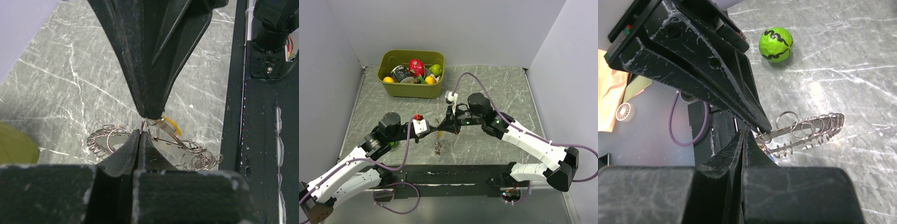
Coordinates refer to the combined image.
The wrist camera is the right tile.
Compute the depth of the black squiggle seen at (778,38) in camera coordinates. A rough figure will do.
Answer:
0.41 m
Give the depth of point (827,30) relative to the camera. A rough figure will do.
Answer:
0.46 m
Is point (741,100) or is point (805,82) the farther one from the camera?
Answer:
point (805,82)
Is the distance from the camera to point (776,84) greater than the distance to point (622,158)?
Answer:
no
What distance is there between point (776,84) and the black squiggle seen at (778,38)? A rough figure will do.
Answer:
0.11 m
